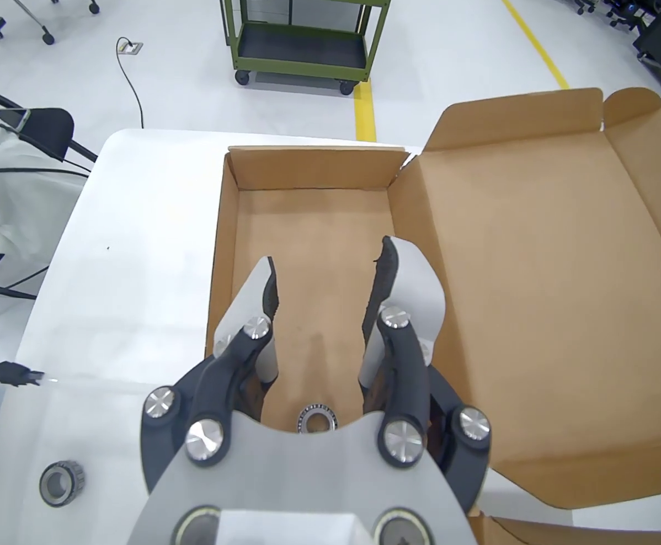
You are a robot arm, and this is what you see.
- Find the distance between the box floor at (313, 222) and the camera. A rough figure will do. Don't use digits.
- three hundred twenty-four millimetres
- What's the z-distance of the small metal bearing at (315, 418) from the camera? A rough figure will do. Don't use digits.
- two hundred fifty-three millimetres
- Is distance camera to the spot at pixel (123, 209) smaller than 800 millimetres?
- yes
